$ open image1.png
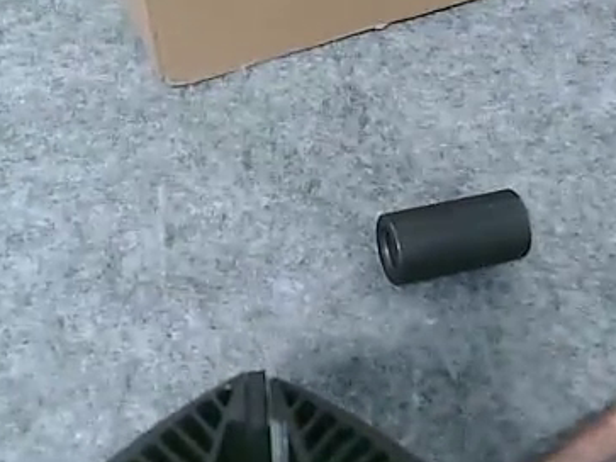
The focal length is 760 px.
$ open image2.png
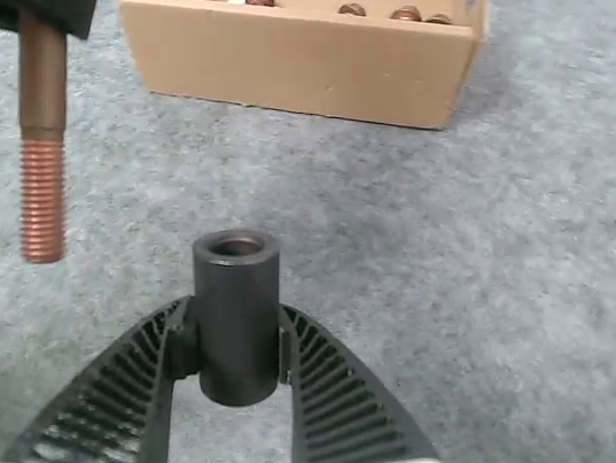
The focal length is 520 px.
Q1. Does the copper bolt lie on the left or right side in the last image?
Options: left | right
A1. left

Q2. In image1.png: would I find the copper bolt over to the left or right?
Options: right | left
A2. right

